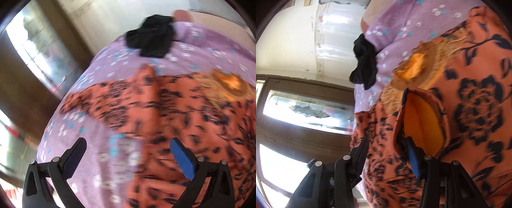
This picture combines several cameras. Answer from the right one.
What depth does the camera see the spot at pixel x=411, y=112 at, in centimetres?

Maybe 11.9 centimetres.

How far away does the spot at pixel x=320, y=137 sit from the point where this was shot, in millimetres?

871 millimetres.

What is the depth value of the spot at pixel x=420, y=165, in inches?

Looks like 2.6 inches.

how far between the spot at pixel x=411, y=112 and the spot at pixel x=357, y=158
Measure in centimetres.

roughly 8.1 centimetres

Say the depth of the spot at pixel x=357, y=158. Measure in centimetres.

Maybe 7.4 centimetres.

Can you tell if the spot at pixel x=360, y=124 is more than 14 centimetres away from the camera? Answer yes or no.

Yes.

